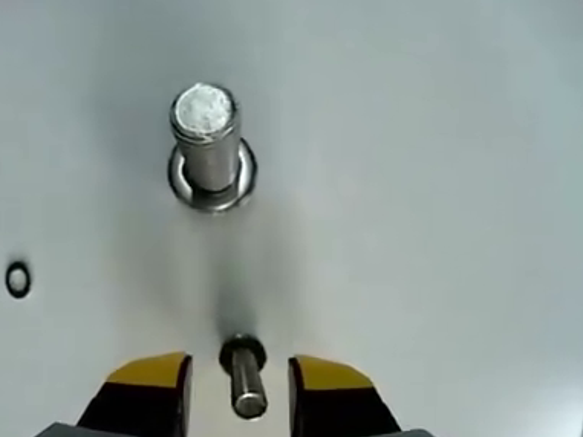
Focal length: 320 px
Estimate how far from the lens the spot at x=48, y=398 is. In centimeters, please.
Along the camera's viewing axis, the spot at x=48, y=398 is 10.8 centimeters out.
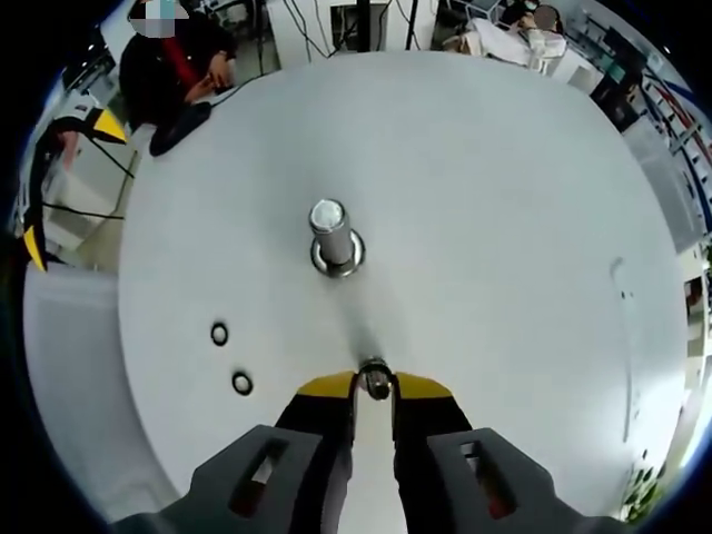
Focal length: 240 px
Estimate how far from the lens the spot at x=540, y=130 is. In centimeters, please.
Along the camera's viewing axis, the spot at x=540, y=130 is 22.0 centimeters out.
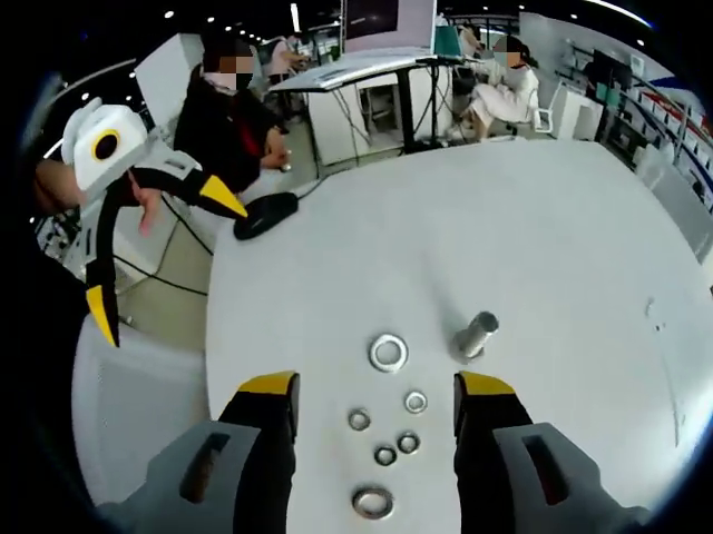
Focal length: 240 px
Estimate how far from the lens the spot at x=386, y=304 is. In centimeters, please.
Along the camera's viewing axis, the spot at x=386, y=304 is 23.1 centimeters out.
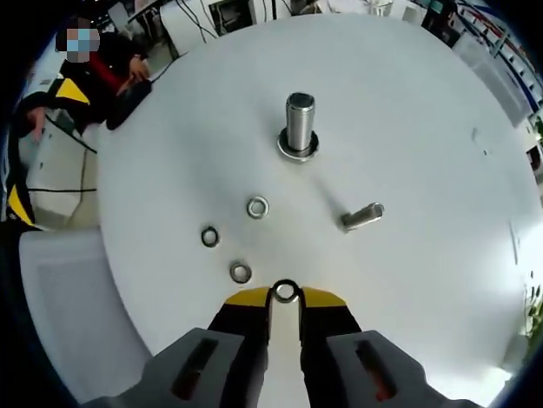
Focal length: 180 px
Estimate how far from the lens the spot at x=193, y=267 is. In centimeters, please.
Along the camera's viewing axis, the spot at x=193, y=267 is 15.2 centimeters out.
